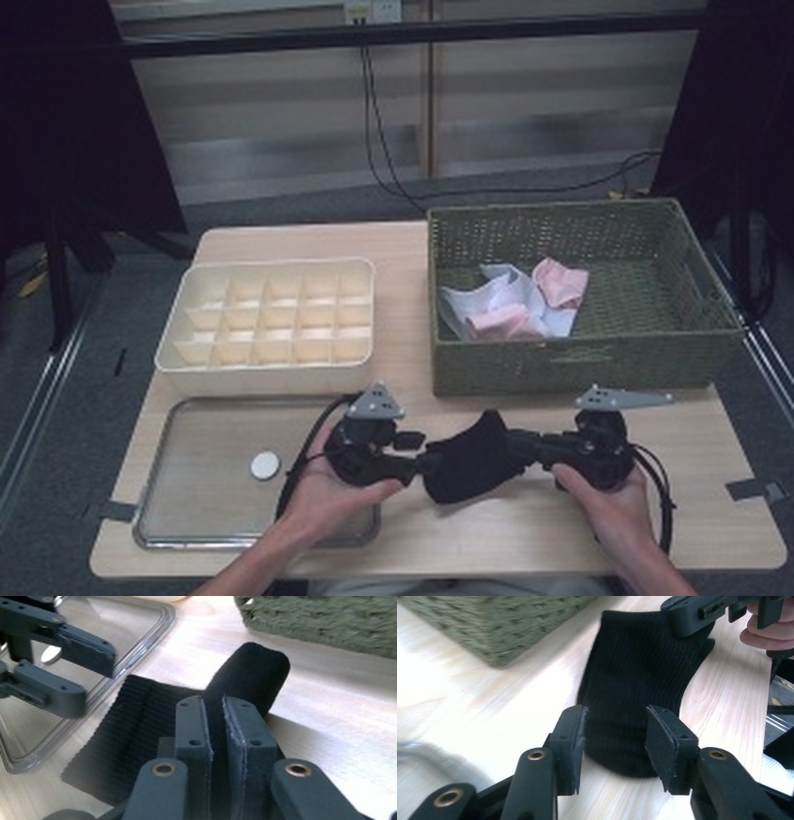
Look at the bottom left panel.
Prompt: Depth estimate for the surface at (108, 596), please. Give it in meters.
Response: The camera is 0.379 m from the surface at (108, 596).

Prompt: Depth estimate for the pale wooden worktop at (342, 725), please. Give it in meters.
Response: The camera is 0.149 m from the pale wooden worktop at (342, 725).

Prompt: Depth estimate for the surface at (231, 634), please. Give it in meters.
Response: The camera is 0.229 m from the surface at (231, 634).

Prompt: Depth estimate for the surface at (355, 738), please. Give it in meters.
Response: The camera is 0.142 m from the surface at (355, 738).

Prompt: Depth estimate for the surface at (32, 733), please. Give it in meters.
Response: The camera is 0.269 m from the surface at (32, 733).

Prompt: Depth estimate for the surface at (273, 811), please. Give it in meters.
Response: The camera is 0.076 m from the surface at (273, 811).

